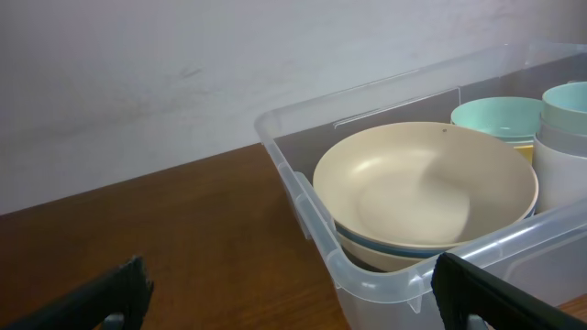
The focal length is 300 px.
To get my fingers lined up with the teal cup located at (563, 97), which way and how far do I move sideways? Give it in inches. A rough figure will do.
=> right by 10 inches
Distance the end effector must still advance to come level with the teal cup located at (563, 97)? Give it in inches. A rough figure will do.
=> 8 inches
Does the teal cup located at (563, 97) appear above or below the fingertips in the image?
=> above
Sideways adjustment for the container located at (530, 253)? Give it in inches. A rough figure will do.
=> right by 5 inches
